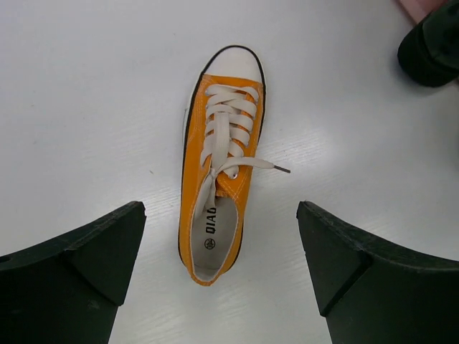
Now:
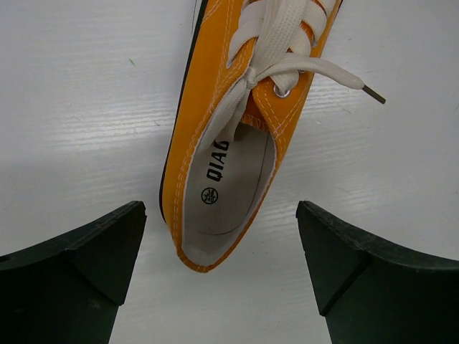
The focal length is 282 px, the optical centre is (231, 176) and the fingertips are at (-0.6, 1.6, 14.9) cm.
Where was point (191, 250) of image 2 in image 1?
[200, 275]
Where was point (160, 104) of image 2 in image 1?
[171, 193]
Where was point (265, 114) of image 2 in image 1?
[226, 189]
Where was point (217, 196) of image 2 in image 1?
[214, 243]
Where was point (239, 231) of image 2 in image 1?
[225, 258]
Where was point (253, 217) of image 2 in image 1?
[235, 249]
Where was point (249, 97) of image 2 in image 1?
[215, 182]
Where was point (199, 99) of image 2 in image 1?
[191, 188]
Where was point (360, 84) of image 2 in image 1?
[271, 165]
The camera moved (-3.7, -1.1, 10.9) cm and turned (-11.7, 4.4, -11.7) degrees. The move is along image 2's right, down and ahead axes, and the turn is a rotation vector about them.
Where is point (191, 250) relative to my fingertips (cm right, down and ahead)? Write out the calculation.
Match in image 1: (200, 275)
Lens distortion: small
Without the rotation = (200, 275) rotated by (11.7, -4.4, 11.7) degrees = (167, 205)
Disparity in y = 205 − 250 = -45 px
Pixels from centre = 205 − 176 = 29 px
Depth = (focal length × move down − pixels from centre × move ahead) / disparity = (282 × (-1.1) − 29 × 10.9) / (-45) = (-310.2 − 316.1) / (-45) = -626.3 / (-45) = 13.9 cm
Right of the camera = (x − centre x) × depth / focal length = (191 − 231) × 13.9 / 282 = -2.0 cm
Down from the camera = (y − centre y) × depth / focal length = (250 − 176) × 13.9 / 282 = 3.6 cm
From the fingertips = (right, down, depth) − fingertips = (-2.0, 3.6, 13.9) − (-0.6, 1.6, 14.9) = (-1.4, 2.0, -1.0) cm
Between the fingers? yes
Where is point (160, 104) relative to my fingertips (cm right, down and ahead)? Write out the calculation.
Match in image 1: (171, 193)
Lens distortion: small
Without the rotation = (171, 193) rotated by (11.7, -4.4, 11.7) degrees = (151, 120)
Disparity in y = 120 − 104 = 16 px
Pixels from centre = 120 − 176 = -56 px
Depth = (focal length × move down − pixels from centre × move ahead) / disparity = (282 × (-1.1) − (-56) × 10.9) / 16 = (-310.2 − (-610.4)) / 16 = 300.2 / 16 = 18.8 cm
Right of the camera = (x − centre x) × depth / focal length = (160 − 231) × 18.8 / 282 = -4.7 cm
Down from the camera = (y − centre y) × depth / focal length = (104 − 176) × 18.8 / 282 = -4.8 cm
From the fingertips = (right, down, depth) − fingertips = (-4.7, -4.8, 18.8) − (-0.6, 1.6, 14.9) = (-4.1, -6.4, 3.9) cm
Between the fingers? no
